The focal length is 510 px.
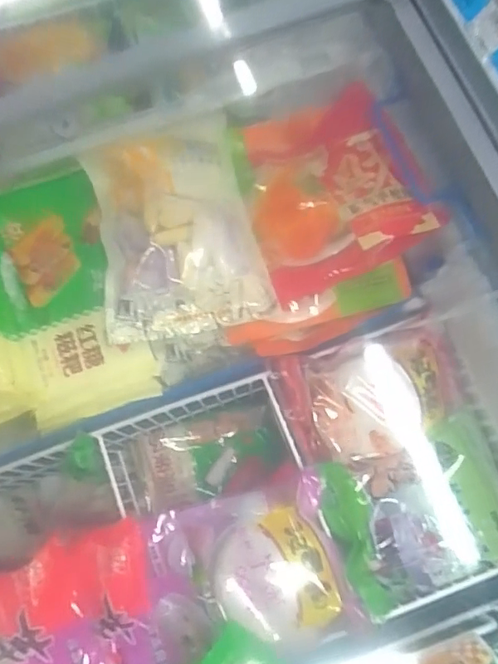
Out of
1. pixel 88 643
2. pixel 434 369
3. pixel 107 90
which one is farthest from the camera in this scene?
pixel 434 369

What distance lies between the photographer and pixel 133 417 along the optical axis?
571 millimetres

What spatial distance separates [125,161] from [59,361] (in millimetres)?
227

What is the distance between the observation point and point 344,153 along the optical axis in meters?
0.567

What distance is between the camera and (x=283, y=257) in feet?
1.765

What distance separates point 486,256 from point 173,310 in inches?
12.35

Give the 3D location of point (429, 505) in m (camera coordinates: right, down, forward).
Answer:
(0.195, 0.188, 0.555)

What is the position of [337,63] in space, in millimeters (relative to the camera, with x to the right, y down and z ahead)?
(99, -302, 577)

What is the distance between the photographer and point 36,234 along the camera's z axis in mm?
591

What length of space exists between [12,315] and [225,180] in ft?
0.917

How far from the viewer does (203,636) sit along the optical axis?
1.705 feet

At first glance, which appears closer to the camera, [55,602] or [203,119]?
[55,602]

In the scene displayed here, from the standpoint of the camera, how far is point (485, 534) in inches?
21.27

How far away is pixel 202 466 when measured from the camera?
631mm

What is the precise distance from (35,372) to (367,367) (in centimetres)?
36.3

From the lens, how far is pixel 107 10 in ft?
2.413

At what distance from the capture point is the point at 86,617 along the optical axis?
1.598ft

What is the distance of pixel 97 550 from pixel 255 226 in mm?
372

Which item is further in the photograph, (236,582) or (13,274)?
(13,274)

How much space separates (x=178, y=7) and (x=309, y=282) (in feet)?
1.668

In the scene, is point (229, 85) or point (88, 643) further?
point (229, 85)

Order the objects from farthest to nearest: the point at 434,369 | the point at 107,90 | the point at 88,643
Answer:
the point at 434,369 → the point at 107,90 → the point at 88,643

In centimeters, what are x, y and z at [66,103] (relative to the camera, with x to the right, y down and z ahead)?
(-17.8, -22.4, 50.3)
